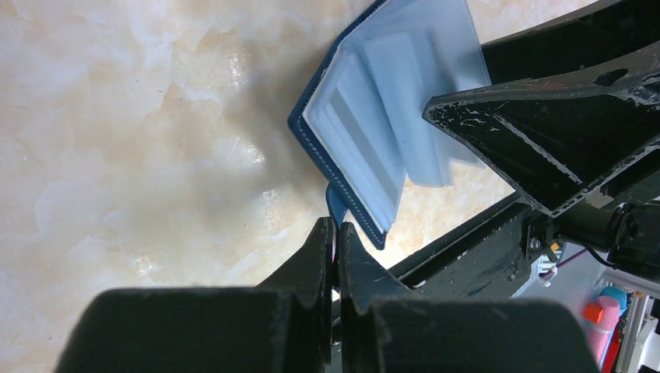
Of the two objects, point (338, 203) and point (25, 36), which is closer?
point (25, 36)

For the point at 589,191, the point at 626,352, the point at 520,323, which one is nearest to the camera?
the point at 520,323

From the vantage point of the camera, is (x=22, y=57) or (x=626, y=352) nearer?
(x=22, y=57)

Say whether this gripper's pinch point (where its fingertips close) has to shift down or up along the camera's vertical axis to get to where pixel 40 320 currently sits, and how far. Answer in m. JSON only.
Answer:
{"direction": "down", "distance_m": 0.037}

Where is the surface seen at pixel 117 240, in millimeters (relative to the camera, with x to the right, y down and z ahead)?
(-98, 24, 150)

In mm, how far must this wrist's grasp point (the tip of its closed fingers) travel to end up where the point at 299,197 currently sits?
61

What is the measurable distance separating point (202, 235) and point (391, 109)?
4.88 inches

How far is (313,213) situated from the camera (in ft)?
0.701

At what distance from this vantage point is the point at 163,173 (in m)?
0.155

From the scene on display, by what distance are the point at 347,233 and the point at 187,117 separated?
9.4 cm

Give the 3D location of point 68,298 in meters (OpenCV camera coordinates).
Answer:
(-0.115, 0.049, 0.144)

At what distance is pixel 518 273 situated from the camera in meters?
0.420

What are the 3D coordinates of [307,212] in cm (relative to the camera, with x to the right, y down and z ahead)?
(-1.7, 1.6, 21.1)

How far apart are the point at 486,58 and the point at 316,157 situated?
0.116 metres

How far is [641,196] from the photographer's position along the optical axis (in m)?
0.141

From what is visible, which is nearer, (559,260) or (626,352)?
(559,260)

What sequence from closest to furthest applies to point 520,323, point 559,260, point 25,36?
1. point 520,323
2. point 25,36
3. point 559,260

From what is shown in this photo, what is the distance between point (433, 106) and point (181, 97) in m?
0.120

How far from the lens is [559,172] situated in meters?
0.149

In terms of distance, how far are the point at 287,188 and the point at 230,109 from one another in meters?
0.055

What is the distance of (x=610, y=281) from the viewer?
73.8 cm

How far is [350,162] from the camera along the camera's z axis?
0.175 meters

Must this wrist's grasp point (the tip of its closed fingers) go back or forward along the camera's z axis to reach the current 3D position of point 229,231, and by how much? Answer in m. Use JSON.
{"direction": "forward", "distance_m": 0.033}

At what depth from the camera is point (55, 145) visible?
12.9 centimetres

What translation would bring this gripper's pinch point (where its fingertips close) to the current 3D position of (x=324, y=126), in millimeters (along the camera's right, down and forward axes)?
(-5, -48, 12)

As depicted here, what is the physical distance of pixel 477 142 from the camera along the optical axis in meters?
0.167

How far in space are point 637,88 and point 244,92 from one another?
157 millimetres
